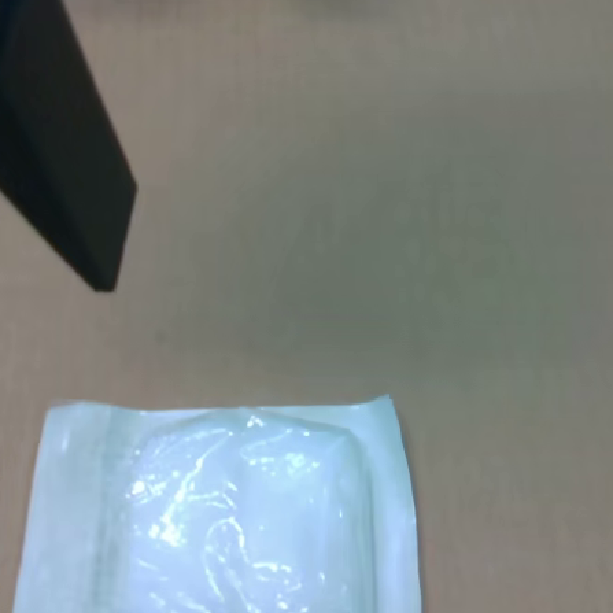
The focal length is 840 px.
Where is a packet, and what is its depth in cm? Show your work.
Location: (220, 509)
Edges: (29, 507), (413, 507)
Apparent span = 413 - 29 = 384 px
Real span ≈ 8.9 cm
Depth = focal length × real span / apparent span = 840 × 8.9 / 384 = 19.5 cm
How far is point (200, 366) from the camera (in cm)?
22.3
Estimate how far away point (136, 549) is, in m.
0.172
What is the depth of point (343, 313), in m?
0.237
